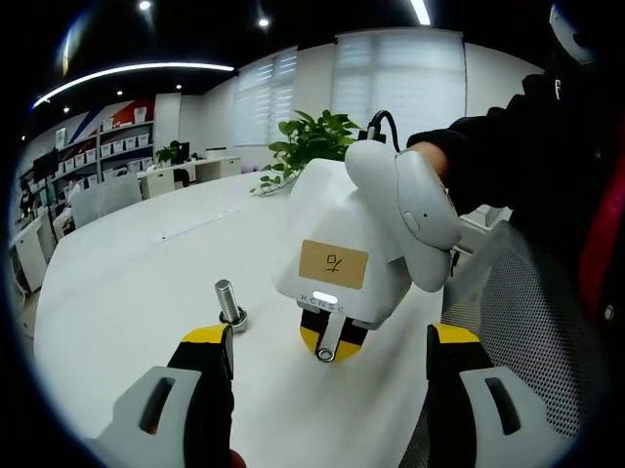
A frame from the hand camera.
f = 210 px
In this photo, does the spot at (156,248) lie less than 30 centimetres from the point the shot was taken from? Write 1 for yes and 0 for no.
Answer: 0
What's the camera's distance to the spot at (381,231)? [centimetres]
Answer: about 6.8 centimetres
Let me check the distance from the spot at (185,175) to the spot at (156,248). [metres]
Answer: about 2.787 metres
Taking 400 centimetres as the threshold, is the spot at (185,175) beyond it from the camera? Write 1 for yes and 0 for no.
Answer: 0
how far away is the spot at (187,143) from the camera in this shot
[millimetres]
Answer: about 2474 millimetres
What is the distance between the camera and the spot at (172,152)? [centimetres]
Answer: about 204.9 centimetres
